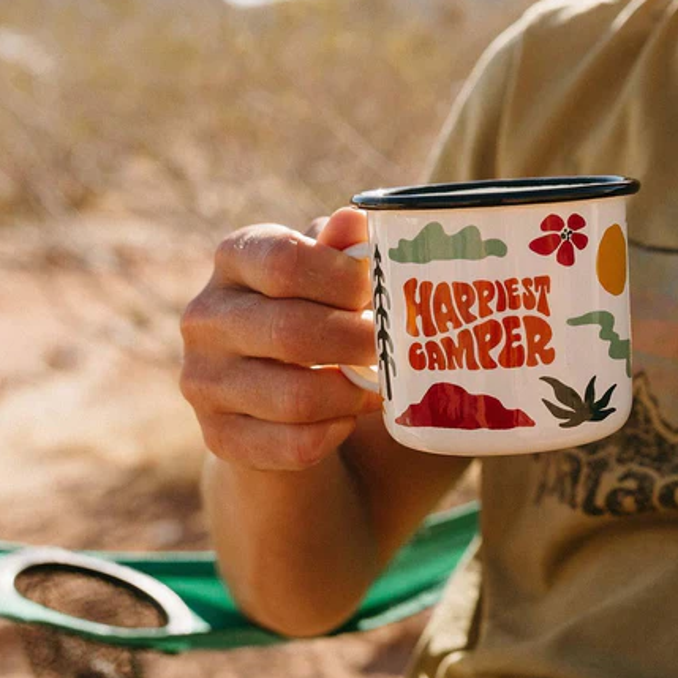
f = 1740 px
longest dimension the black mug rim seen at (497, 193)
It's about 86 mm long.
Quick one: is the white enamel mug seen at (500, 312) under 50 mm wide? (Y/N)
N
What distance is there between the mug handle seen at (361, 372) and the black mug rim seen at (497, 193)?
They're about 108 mm apart.
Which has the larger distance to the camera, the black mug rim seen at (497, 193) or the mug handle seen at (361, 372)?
That would be the mug handle.
